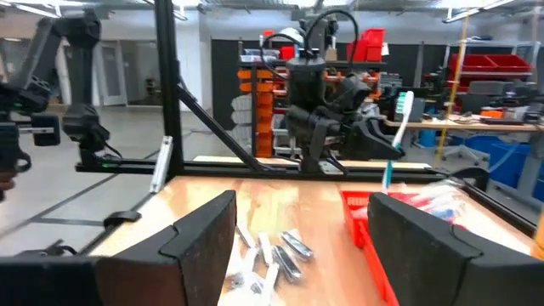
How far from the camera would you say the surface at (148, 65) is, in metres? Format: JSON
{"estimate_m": 4.786}

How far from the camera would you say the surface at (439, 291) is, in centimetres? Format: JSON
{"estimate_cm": 6.4}

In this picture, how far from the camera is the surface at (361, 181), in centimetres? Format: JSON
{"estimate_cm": 71.9}

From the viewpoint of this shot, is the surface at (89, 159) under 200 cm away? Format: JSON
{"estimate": true}

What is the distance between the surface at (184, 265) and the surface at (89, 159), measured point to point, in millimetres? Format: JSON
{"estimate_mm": 843}

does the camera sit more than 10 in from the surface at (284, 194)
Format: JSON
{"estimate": true}

